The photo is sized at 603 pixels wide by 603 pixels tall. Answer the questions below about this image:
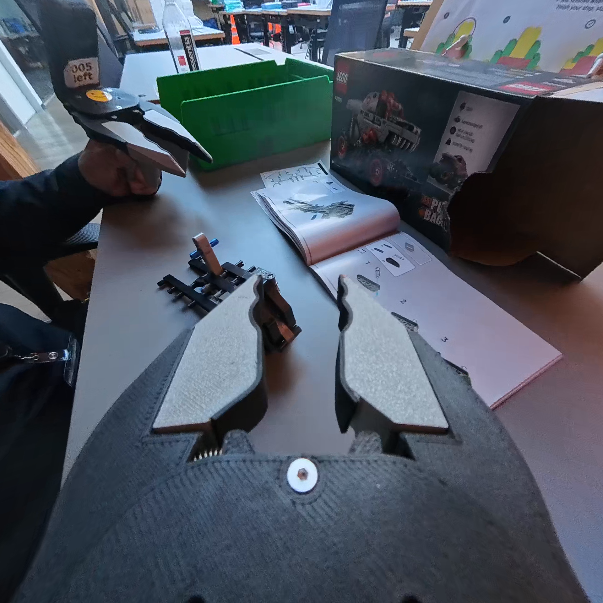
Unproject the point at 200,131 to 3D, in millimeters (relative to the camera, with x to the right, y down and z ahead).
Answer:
(-156, -264, 393)

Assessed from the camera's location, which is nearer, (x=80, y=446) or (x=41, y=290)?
(x=80, y=446)

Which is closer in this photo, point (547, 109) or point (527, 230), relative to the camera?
point (547, 109)

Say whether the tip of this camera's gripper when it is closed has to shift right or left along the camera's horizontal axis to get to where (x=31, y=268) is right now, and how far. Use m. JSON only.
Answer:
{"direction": "left", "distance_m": 0.516}

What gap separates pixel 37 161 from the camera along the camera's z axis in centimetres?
250.7

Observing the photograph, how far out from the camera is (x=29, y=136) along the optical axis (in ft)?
9.867

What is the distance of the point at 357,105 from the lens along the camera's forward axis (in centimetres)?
32.5

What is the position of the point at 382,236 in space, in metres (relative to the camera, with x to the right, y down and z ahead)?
(0.099, -0.079, 0.308)

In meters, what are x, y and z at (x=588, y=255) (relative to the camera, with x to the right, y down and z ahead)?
(0.273, -0.044, 0.241)

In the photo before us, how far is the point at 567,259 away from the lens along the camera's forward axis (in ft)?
0.851

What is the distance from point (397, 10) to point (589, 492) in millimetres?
5794

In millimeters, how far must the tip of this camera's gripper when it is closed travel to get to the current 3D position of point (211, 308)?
108

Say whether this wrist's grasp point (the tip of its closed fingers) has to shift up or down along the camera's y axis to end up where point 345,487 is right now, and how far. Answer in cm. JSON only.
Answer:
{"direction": "down", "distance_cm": 4.9}

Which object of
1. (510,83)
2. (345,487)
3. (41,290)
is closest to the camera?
(345,487)

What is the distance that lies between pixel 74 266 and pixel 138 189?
38.01 inches

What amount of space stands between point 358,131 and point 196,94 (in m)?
0.385

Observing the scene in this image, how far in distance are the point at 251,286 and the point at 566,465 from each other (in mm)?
223

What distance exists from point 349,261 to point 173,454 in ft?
0.806

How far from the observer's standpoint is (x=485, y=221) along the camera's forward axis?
0.979 ft

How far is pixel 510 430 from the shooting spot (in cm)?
17.3

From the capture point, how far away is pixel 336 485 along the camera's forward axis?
48 millimetres

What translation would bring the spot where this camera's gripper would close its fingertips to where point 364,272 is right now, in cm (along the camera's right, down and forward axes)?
(6.7, -1.7, 11.4)

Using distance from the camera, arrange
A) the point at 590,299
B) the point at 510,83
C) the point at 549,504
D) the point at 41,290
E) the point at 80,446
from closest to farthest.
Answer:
the point at 549,504 → the point at 80,446 → the point at 510,83 → the point at 590,299 → the point at 41,290

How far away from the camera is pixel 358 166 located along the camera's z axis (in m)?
0.369

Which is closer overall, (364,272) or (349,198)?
(364,272)

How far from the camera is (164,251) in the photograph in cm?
31.2

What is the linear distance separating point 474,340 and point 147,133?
17.37 inches
